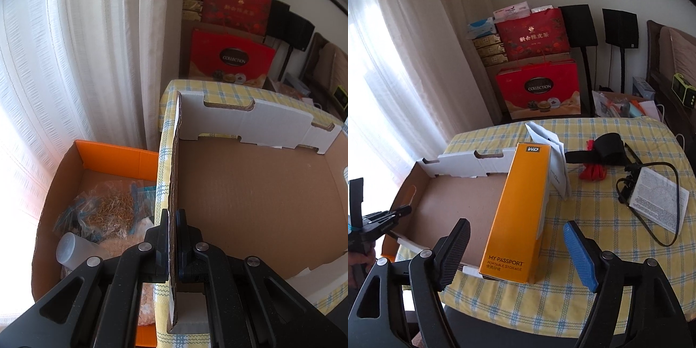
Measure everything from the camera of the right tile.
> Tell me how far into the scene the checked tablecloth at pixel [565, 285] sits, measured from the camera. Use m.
Around 0.164 m
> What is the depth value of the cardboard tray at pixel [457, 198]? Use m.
Around 0.295 m
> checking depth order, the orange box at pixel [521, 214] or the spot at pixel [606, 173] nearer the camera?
The orange box at pixel [521, 214]
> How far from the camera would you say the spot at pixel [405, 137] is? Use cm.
Around 43.1 cm
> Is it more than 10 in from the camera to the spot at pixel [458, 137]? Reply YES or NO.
YES
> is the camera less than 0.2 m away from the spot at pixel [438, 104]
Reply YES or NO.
NO
